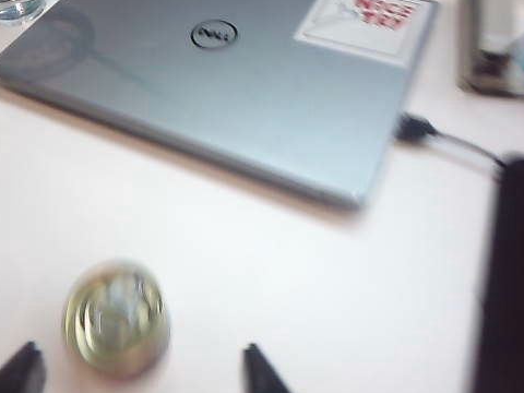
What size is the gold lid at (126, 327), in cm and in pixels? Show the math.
Real size ≈ 5.7 cm
Endpoints: (80, 281), (156, 357)
Size in pixels = √((156 − 80)² + (357 − 281)²) = 107 px
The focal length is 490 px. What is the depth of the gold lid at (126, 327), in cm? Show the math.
Depth = focal length × real size / size in pixels = 490 × 5.7 / 107 = 26.1 cm
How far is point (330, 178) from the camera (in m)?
0.317
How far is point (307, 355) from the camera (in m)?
0.270
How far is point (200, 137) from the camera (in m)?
0.350
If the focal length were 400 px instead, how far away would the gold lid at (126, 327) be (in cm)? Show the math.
Depth = focal length × real size / size in pixels = 400 × 5.7 / 107 = 21.3 cm
